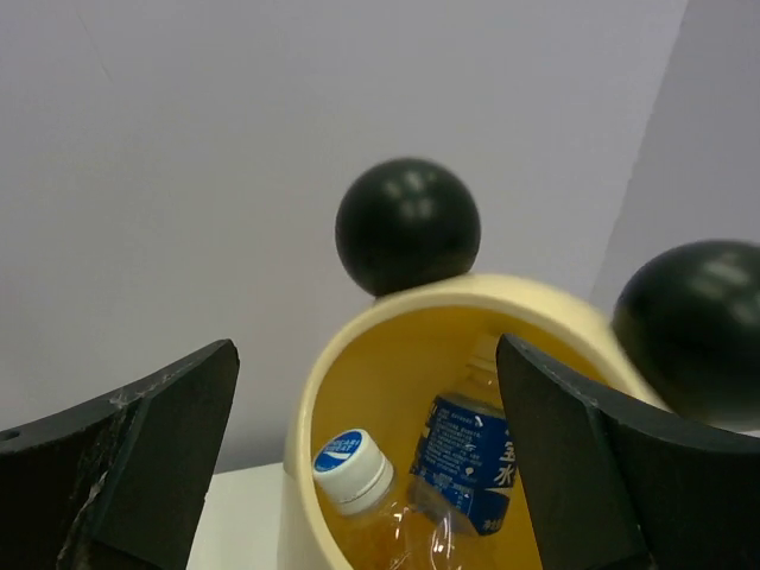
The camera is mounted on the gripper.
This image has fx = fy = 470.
Q: need to line the fingers up with the blue-label bottle, which way, left or right?
a) right b) left
A: a) right
Q: How far away is the white cap from the hand's fingertips?
a) 12 cm b) 48 cm c) 6 cm d) 24 cm
A: c) 6 cm
Q: How much farther forward along the approach axis is the blue-label bottle than the fingertips? Roughly is fine.
A: 1 cm
